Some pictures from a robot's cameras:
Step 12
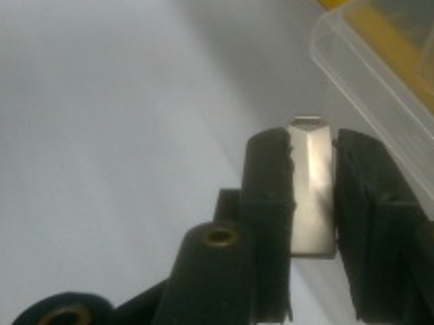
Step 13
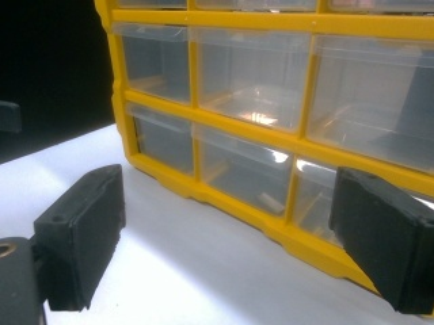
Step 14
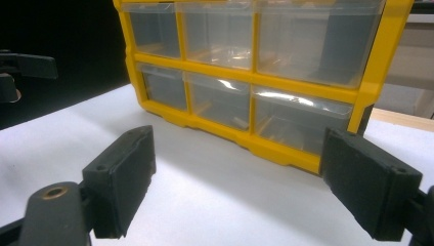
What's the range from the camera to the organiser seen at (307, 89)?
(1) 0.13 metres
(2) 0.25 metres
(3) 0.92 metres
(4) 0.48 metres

2

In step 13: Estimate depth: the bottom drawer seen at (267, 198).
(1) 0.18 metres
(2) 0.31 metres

2

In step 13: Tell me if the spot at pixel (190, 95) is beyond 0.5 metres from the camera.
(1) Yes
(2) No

2

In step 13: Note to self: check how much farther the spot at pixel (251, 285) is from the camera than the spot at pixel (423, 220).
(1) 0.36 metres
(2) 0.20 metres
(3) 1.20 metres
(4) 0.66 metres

2

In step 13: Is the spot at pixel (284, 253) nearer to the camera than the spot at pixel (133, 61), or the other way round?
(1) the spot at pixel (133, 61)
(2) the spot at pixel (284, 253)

2

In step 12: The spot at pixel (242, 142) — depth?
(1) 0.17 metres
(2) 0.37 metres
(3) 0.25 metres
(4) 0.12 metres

3

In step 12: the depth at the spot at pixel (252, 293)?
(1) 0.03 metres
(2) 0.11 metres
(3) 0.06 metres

3

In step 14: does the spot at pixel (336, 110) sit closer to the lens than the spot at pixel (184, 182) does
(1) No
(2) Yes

2

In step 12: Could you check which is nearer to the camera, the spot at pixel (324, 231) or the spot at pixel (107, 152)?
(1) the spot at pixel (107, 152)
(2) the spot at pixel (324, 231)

2

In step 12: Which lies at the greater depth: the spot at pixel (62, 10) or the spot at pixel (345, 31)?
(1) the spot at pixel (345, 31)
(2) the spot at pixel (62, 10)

2

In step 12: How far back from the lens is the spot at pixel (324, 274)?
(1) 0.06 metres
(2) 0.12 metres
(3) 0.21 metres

3

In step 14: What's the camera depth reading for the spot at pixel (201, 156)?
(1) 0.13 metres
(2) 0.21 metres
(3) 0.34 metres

3

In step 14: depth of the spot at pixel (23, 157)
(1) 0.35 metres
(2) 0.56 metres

1

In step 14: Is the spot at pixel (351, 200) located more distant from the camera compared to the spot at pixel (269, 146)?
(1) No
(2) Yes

1

